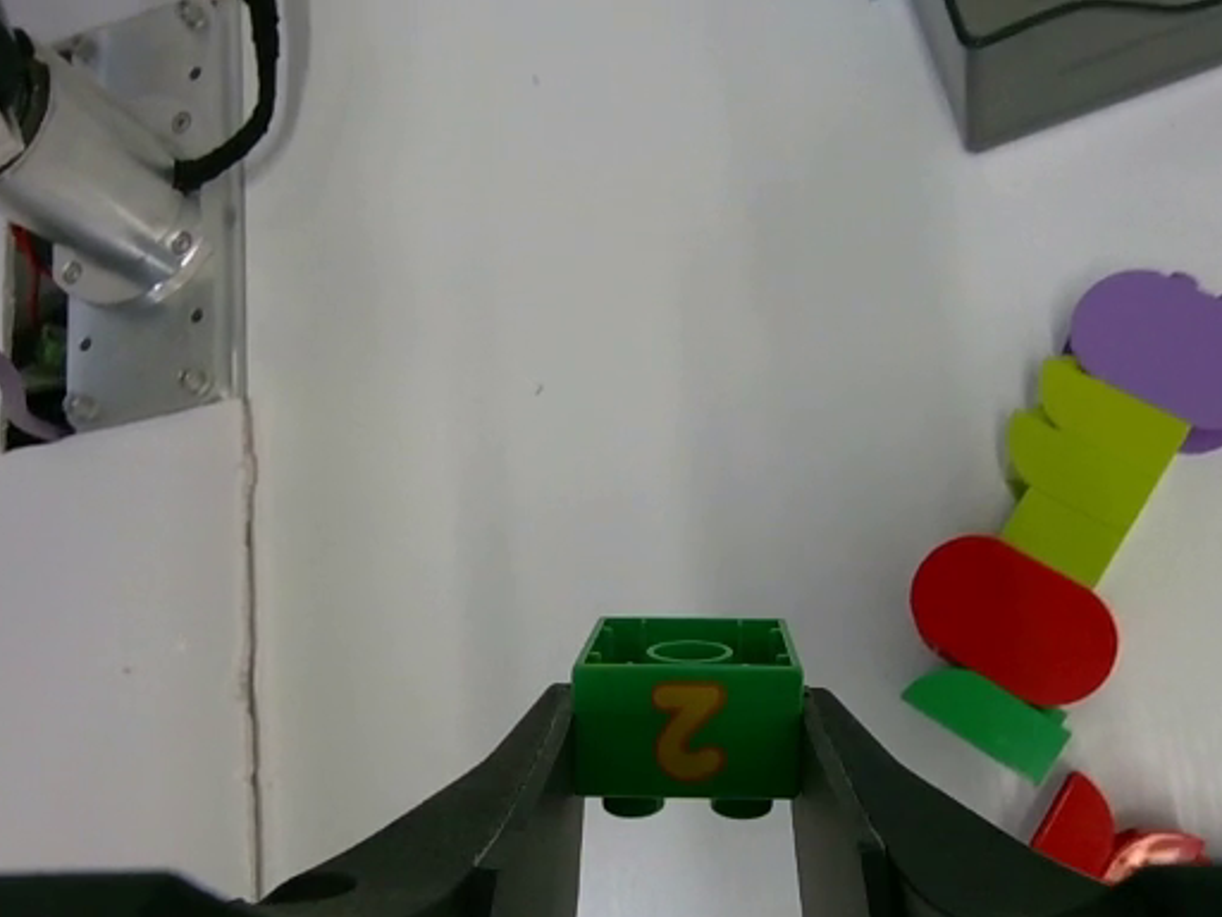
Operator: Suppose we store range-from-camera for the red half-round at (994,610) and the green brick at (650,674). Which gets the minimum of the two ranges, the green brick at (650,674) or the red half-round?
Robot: the green brick
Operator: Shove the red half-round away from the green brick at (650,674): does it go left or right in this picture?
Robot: right
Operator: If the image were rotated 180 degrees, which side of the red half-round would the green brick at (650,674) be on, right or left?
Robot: right
